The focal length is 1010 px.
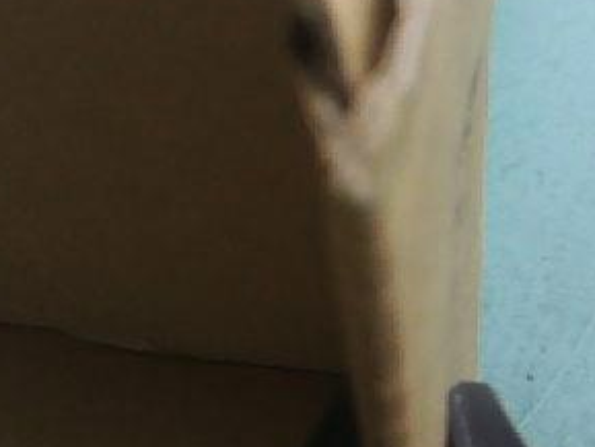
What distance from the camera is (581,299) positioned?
0.925 feet

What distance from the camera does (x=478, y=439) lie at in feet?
0.331

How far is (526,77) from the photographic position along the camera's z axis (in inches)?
13.32

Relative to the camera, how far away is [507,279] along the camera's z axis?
0.288m

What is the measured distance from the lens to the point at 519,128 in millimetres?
324

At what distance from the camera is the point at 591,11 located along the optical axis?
1.172ft

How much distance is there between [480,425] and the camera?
10.4 cm

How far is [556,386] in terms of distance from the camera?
10.46 inches
